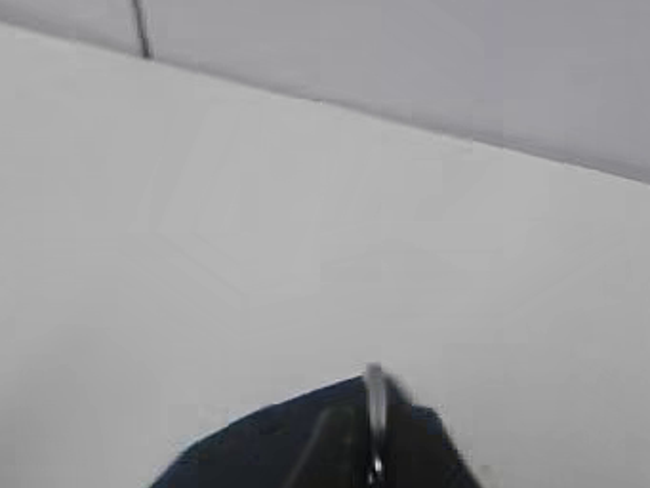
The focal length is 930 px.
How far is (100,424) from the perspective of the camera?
42.0cm

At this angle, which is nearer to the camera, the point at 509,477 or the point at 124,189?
the point at 509,477

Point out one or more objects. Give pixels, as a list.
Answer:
- metal zipper ring [374,386]

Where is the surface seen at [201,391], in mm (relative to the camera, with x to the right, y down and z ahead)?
(-56, 67, 427)

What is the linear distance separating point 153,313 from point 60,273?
0.196 feet

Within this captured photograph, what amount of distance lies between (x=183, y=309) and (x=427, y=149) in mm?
162

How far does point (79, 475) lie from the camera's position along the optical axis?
0.403 m

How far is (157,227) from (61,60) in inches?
6.58

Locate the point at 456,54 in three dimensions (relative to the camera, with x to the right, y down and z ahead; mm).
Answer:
(67, -97, 479)

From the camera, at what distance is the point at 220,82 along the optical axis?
55.7cm

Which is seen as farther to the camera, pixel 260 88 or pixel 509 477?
pixel 260 88

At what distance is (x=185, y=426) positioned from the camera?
1.361ft

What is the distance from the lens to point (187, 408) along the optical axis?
0.421m

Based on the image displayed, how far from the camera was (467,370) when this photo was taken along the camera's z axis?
41.7cm

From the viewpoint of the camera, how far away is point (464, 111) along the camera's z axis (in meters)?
0.503

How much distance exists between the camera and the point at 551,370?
0.410 m

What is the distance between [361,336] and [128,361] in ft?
0.359
